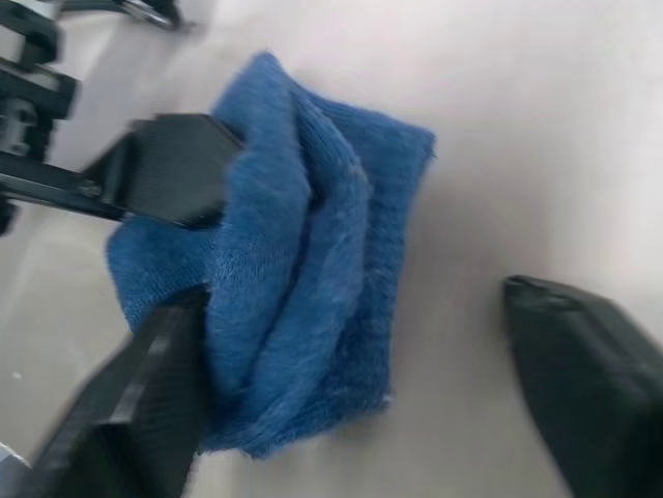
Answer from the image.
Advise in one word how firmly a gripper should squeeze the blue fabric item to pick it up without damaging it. Gently
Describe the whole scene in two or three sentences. A crumpled, folded piece of blue fabric lies on a pale, smooth surface. Black mechanical parts reach in from the left, with one dark piece touching the fabric. Blurry black gripper fingers show at the lower left and right edges.
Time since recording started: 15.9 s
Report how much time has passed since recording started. 15.9 seconds
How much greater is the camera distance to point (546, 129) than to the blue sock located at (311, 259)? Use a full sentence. Taking the blue sock located at (311, 259) as the reference, point (546, 129) is farther away by 2.2 cm.
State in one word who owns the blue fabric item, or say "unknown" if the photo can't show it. Unknown
